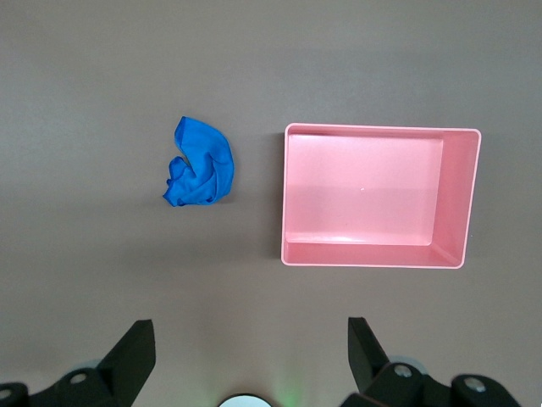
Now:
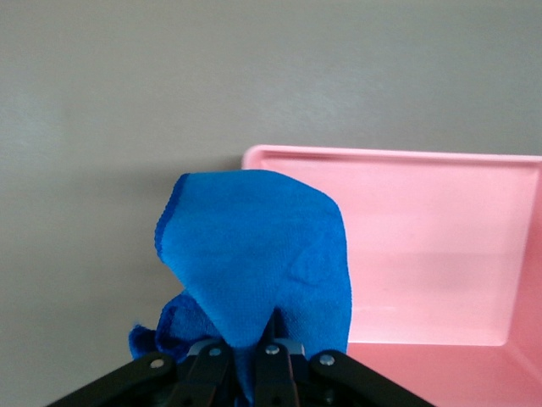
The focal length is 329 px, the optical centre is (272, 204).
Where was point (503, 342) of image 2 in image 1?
[429, 243]
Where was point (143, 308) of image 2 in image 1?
[219, 222]
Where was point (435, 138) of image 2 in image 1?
[385, 122]
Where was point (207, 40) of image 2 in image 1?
[260, 70]
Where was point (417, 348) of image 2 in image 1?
[378, 246]
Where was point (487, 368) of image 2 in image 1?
[416, 253]
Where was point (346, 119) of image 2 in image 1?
[335, 112]
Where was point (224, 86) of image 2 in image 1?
[268, 95]
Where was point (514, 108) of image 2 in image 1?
[428, 106]
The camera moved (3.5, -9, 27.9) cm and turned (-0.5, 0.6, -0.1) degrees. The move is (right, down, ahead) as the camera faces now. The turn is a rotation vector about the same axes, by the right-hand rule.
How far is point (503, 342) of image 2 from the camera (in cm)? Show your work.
Match in image 1: (429, 243)
Lens distortion: small
Without the rotation = (429, 243) rotated by (0.5, -0.6, 0.1) degrees = (425, 240)
Disparity in y = 240 - 342 = -102 px
Pixels from centre = 240 - 204 = 36 px
Depth = (focal length * move down - pixels from centre * move ahead) / disparity = (329 * (-9) - 36 * 27.9) / (-102) = (-2961 - 1004.4) / (-102) = -3965.4 / (-102) = 38.9 cm
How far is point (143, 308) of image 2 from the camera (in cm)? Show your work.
Match in image 1: (219, 222)
Lens distortion: small
Without the rotation = (219, 222) rotated by (0.5, -0.6, 0.1) degrees = (215, 219)
Disparity in y = 219 - 308 = -89 px
Pixels from centre = 219 - 204 = 15 px
Depth = (focal length * move down - pixels from centre * move ahead) / disparity = (329 * (-9) - 15 * 27.9) / (-89) = (-2961 - 418.5) / (-89) = -3379.5 / (-89) = 38.0 cm
